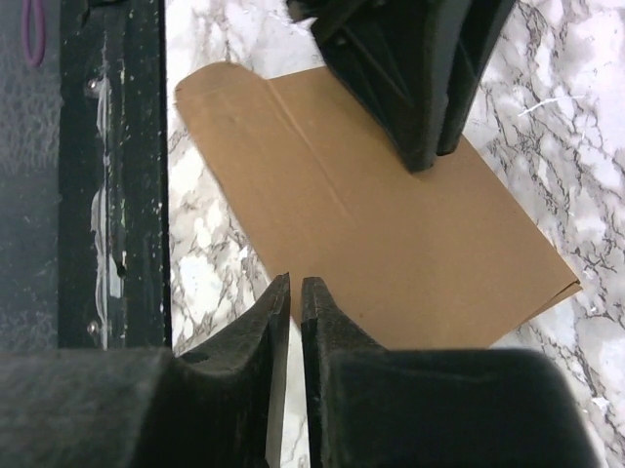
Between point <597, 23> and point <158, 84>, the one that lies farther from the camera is point <158, 84>.
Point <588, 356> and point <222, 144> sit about 0.25 metres from each other.
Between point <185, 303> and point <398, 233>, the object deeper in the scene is point <185, 303>.
